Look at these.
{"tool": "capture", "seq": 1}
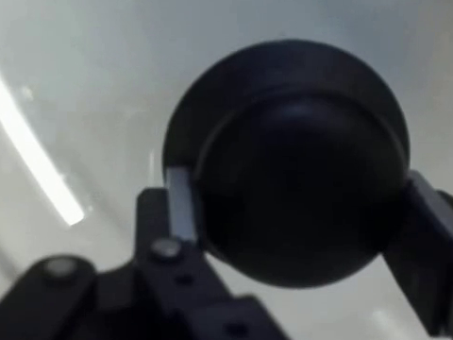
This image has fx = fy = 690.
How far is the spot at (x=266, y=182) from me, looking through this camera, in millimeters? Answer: 154
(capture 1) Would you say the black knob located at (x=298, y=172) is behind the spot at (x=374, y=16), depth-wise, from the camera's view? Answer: No
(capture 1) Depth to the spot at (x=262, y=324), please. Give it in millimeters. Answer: 101
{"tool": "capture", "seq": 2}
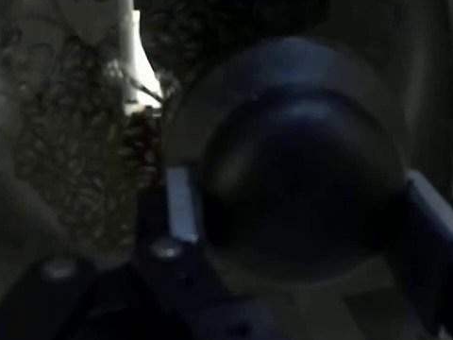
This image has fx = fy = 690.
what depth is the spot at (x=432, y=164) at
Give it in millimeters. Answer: 259
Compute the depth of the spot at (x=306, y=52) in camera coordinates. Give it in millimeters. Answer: 167
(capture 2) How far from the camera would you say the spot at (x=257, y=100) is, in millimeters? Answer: 156
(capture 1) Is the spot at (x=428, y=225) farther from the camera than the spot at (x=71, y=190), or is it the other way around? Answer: spot at (x=71, y=190)
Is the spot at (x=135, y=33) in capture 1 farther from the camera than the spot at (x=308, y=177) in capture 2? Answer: Yes
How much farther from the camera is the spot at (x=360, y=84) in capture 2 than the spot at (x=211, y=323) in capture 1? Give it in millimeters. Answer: 64
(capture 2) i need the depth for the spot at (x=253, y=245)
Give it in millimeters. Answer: 158
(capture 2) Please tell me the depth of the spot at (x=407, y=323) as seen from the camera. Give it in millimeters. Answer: 229
